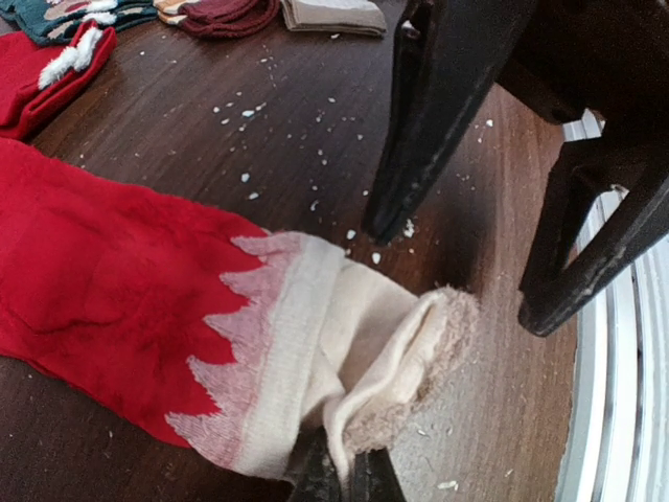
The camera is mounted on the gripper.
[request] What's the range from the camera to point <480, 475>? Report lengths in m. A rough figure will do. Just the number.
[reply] 0.10
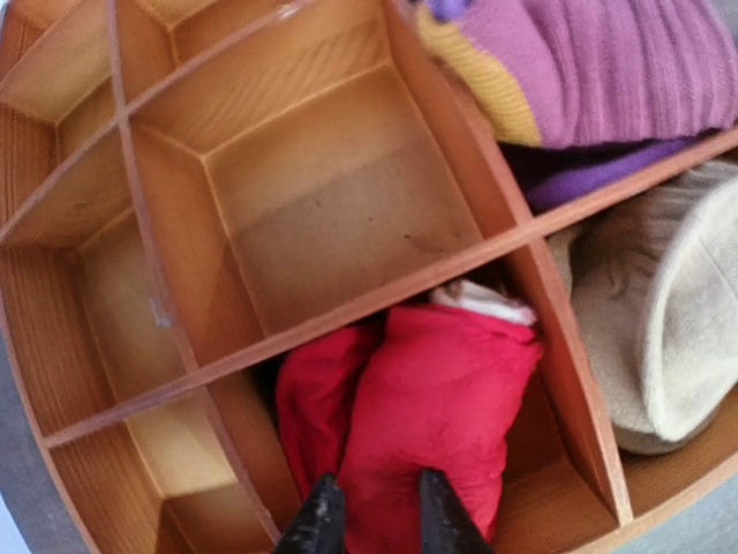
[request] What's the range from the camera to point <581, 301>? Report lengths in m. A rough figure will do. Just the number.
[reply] 0.10
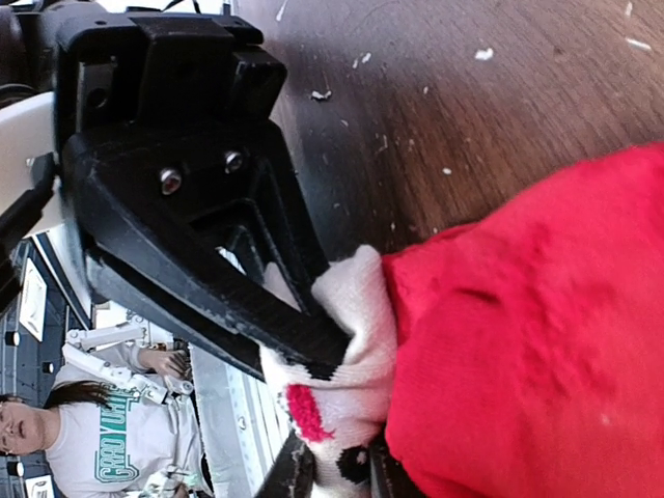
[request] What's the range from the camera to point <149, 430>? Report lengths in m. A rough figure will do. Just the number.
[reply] 0.75
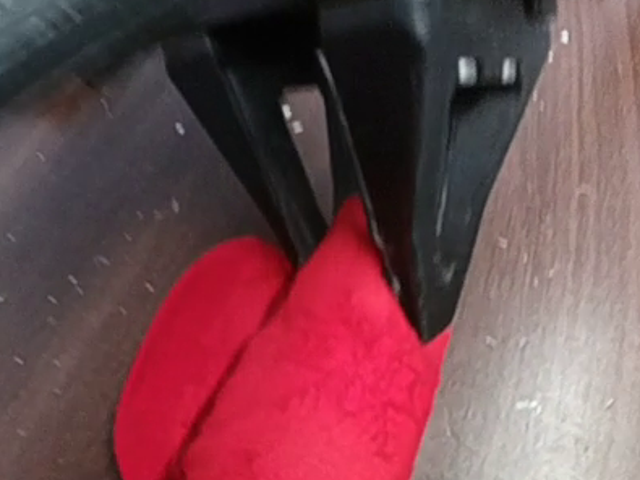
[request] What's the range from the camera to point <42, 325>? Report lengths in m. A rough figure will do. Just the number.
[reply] 0.15
